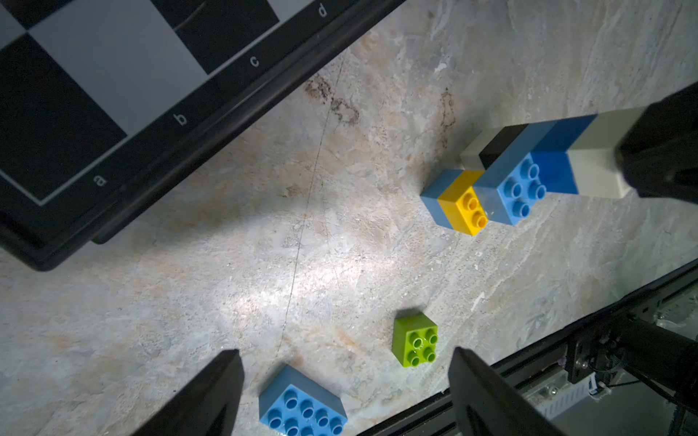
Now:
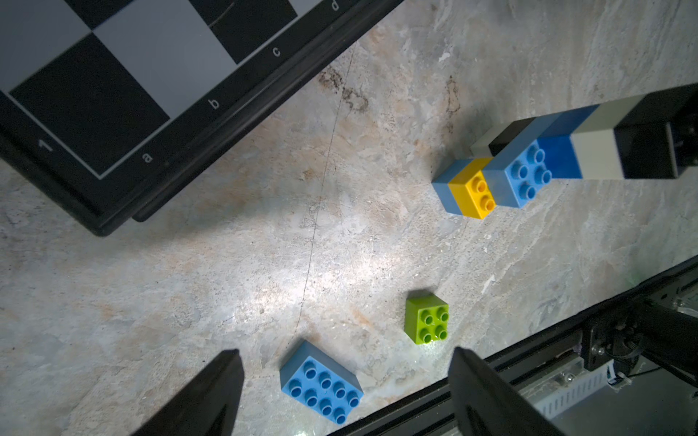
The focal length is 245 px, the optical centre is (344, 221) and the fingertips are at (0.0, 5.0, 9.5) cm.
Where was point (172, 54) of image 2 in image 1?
[129, 61]
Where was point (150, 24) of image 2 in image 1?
[101, 25]
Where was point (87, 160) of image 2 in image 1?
[23, 184]
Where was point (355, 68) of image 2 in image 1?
[345, 77]
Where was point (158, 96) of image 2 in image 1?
[112, 109]
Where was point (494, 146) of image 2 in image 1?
[485, 156]
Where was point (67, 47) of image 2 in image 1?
out of view
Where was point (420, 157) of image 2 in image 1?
[412, 172]
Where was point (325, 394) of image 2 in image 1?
[307, 423]
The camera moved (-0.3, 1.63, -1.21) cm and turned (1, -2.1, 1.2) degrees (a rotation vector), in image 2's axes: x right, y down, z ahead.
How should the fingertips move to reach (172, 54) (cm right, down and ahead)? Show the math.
Match in image 1: (129, 61)
Lens distortion: small
Without the rotation = (129, 61) rotated by (-1, 2.1, -1.2) degrees = (143, 76)
Parallax in x = 143 - 172 = -29 px
Pixels from centre = 143 - 344 = -201 px
Depth = (focal length · move right - pixels from centre · move ahead) / parallax = (245 · (-0.3) - (-201) · (-1.21)) / (-29) = (-73.5 - 243.21) / (-29) = -316.71 / (-29) = 10.9 cm
Right of the camera ≈ -7.7 cm
Down from the camera ≈ -7.0 cm
From the fingertips = (right, down, depth) - fingertips = (-7.7, -7.0, 10.9) - (0.0, 5.0, 9.5) = (-7.7, -12.0, 1.4) cm
If I closed now, would that point be between the fingertips? no
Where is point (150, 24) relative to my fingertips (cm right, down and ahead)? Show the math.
Match in image 1: (101, 25)
Lens distortion: small
Without the rotation = (101, 25) rotated by (-1, 2.1, -1.2) degrees = (117, 43)
Parallax in x = 117 - 150 = -33 px
Pixels from centre = 117 - 344 = -227 px
Depth = (focal length · move right - pixels from centre · move ahead) / parallax = (245 · (-0.3) - (-227) · (-1.21)) / (-33) = (-73.5 - 274.67) / (-33) = -348.17 / (-33) = 10.6 cm
Right of the camera ≈ -8.4 cm
Down from the camera ≈ -8.1 cm
From the fingertips = (right, down, depth) - fingertips = (-8.4, -8.1, 10.6) - (0.0, 5.0, 9.5) = (-8.4, -13.1, 1.1) cm
If I closed now, would that point be between the fingertips? no
